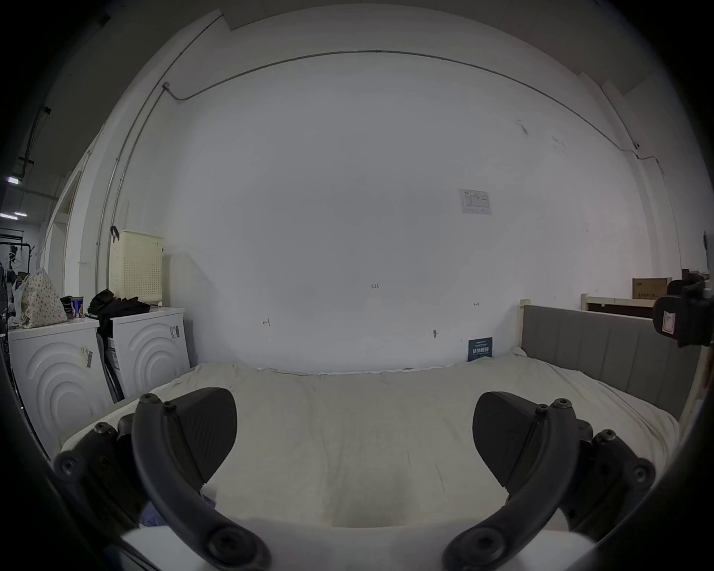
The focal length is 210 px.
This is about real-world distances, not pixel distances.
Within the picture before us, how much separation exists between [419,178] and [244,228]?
1.12 m

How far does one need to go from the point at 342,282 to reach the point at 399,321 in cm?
38.5

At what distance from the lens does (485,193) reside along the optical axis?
44.78 inches

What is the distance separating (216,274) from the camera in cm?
119.2

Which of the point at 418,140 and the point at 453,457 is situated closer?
the point at 453,457

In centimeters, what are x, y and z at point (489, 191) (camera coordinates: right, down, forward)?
(87.6, -63.1, 113.6)

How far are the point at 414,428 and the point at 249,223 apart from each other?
1350 mm

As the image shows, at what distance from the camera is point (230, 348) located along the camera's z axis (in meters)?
1.19

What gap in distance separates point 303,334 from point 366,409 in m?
0.61

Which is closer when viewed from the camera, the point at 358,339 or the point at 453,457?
the point at 453,457

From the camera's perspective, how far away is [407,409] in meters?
0.68

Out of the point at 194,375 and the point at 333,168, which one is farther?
the point at 333,168

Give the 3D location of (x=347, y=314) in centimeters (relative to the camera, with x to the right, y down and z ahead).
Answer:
(-5.6, 15.4, 116.0)

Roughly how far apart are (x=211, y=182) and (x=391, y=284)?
146.0 centimetres

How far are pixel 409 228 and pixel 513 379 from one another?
0.96m

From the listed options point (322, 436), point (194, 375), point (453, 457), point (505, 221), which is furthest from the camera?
point (505, 221)

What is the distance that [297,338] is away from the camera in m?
1.17

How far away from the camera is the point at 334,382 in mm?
942

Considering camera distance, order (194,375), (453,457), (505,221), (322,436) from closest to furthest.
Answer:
(453,457), (322,436), (194,375), (505,221)

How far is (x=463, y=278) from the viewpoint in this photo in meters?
1.15

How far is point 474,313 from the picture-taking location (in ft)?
3.75

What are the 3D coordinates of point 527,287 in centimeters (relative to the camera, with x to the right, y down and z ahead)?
(114.7, 0.8, 112.6)

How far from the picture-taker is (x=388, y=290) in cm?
115.6
